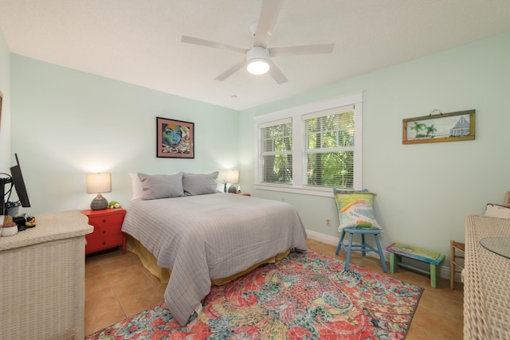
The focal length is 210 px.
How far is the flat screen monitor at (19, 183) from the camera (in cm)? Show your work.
Edges: (14, 154), (28, 207)
True size ≈ 37.4 cm
Size in pixels = √((28 - 14)² + (207 - 154)²) = 55 px
Distance = focal length · true size / size in pixels = 210 · 37.4 / 55 = 142.8 cm
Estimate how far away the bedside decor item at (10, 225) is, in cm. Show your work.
Edges: (8, 214), (8, 236)
True size ≈ 13.3 cm
Size in pixels = 236 - 214 = 22 px
Distance = focal length · true size / size in pixels = 210 · 13.3 / 22 = 127.0 cm
